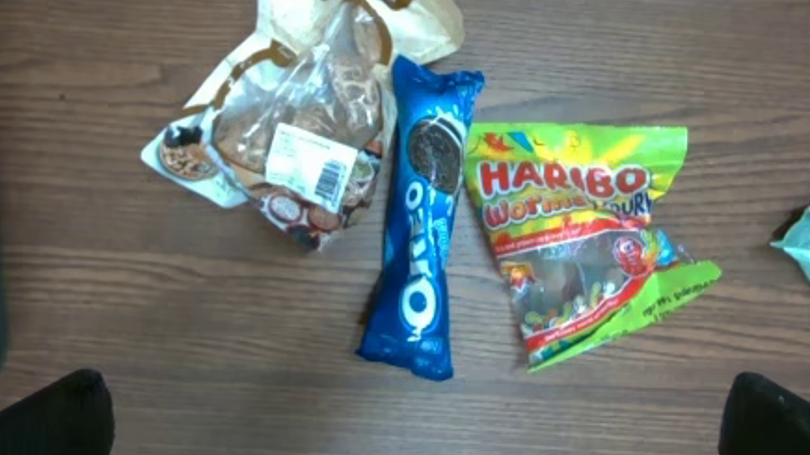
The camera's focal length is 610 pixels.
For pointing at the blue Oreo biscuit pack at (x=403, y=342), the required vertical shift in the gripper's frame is down.
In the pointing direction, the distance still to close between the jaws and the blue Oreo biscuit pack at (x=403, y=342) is 21.2 cm.
